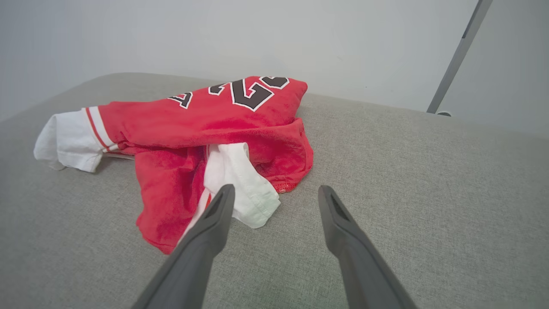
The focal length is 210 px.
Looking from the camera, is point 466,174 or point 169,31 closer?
point 466,174

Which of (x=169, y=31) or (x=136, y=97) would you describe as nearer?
(x=136, y=97)

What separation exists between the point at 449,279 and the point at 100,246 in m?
0.31

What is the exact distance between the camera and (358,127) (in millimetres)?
310

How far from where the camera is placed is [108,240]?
20.1cm

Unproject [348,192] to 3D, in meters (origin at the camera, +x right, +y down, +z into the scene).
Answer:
(0.079, 0.041, 0.223)

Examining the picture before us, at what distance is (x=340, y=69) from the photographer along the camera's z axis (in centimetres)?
56.9

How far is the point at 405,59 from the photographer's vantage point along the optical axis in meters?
0.50

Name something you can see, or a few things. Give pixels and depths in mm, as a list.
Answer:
- garment (206, 128): 217 mm

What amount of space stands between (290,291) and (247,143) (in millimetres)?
129

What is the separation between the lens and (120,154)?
0.27 metres

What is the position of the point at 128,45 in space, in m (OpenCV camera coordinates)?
(-0.541, -0.406, 0.763)

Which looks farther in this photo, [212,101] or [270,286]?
[212,101]

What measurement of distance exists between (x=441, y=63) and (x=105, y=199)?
2.252 ft

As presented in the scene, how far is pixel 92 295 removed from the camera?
169mm

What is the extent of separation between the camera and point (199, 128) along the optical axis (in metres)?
0.22

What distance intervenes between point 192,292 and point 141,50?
95.7 cm

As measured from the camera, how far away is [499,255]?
175 millimetres
